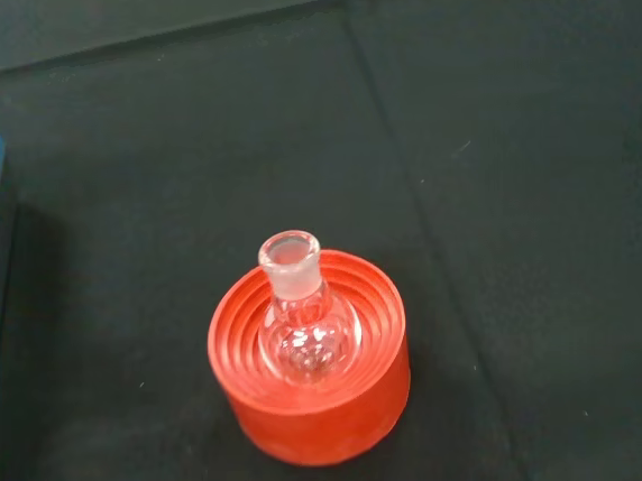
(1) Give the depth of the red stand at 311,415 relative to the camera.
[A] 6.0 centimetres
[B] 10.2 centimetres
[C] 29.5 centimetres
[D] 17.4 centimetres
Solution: [C]
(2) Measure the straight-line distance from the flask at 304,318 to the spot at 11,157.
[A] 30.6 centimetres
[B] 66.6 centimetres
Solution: [A]
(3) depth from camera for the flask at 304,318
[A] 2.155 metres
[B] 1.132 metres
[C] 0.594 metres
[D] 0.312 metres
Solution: [D]
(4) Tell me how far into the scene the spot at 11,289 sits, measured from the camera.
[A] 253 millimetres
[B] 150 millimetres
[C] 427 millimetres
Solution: [C]
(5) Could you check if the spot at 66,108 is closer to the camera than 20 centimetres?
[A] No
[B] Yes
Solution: [A]
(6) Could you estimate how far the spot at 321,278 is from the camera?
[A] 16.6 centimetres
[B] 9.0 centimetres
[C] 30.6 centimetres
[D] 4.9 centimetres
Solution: [C]
